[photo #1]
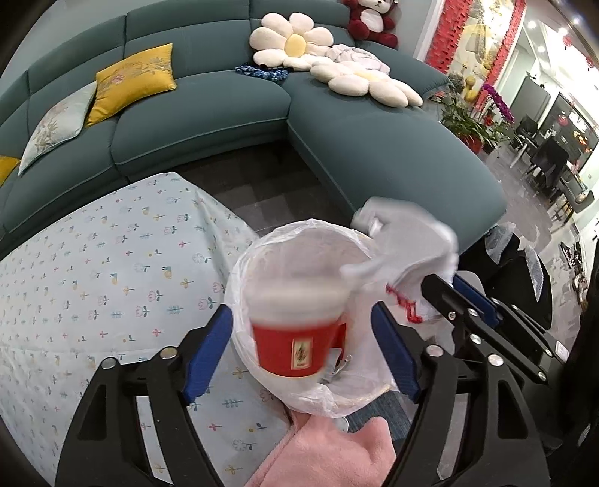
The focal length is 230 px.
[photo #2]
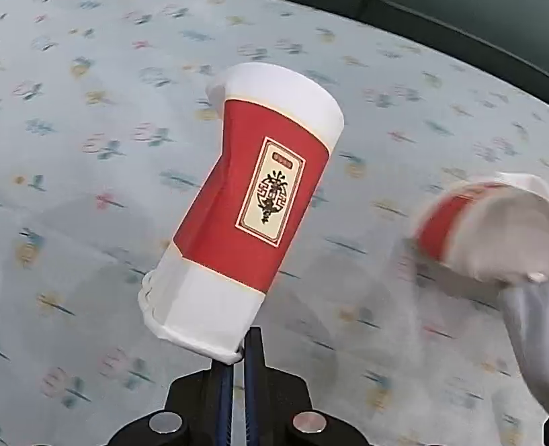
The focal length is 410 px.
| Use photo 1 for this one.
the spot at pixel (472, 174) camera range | 63.1 cm |
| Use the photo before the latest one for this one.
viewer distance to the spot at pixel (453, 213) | 51.6 cm |
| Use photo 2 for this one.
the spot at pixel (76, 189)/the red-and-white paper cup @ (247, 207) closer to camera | the red-and-white paper cup @ (247, 207) |
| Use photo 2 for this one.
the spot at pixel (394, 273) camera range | 22.5 cm |
